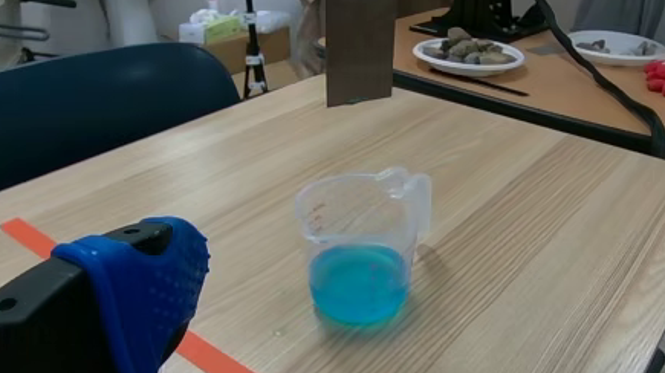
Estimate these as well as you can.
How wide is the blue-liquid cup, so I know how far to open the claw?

Approx. 78 millimetres

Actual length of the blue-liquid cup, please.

Approx. 112 millimetres

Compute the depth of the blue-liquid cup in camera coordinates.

Approx. 481 millimetres

